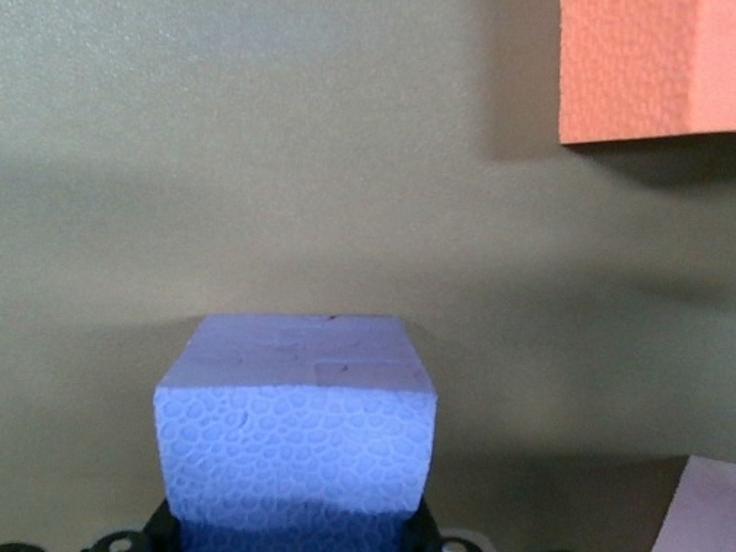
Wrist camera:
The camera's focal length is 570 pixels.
[request] Report the depth value at the spot at pixel (236, 292). (in m)
[reply] 0.169
[request] What depth does the camera see the spot at pixel (617, 443) at in m?
[reply] 0.195
[request] Please identify which of the spot at pixel (633, 392) and the spot at pixel (127, 248) is nearest the camera.
[reply] spot at pixel (127, 248)
[request] Along the viewing direction, how far away is the spot at pixel (439, 510) in m?
[reply] 0.192
[request] distance the spot at pixel (633, 392) and the spot at pixel (646, 539)
(in m)
[reply] 0.059
[request] What's the range from the camera to the spot at pixel (646, 539) in m?
[reply] 0.205
[request] Along the viewing direction, how far away is the spot at pixel (507, 462) in m?
[reply] 0.192
